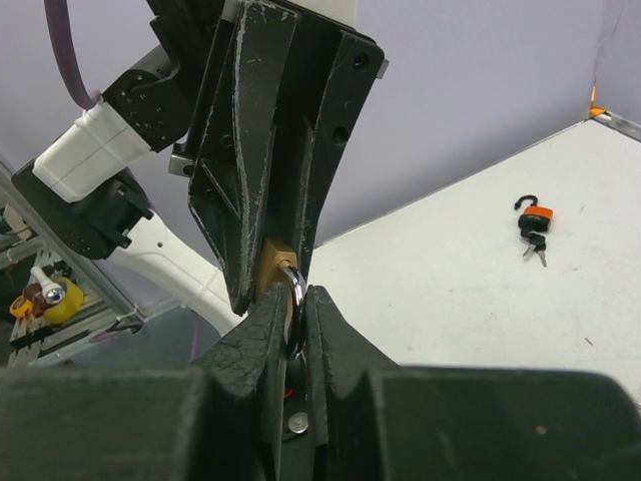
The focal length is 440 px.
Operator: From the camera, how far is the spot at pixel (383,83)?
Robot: 74.6 cm
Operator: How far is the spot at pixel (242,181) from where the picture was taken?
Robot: 16.8 cm
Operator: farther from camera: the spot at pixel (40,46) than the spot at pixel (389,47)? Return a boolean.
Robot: false
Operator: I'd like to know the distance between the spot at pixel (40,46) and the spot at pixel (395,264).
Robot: 61.4 cm
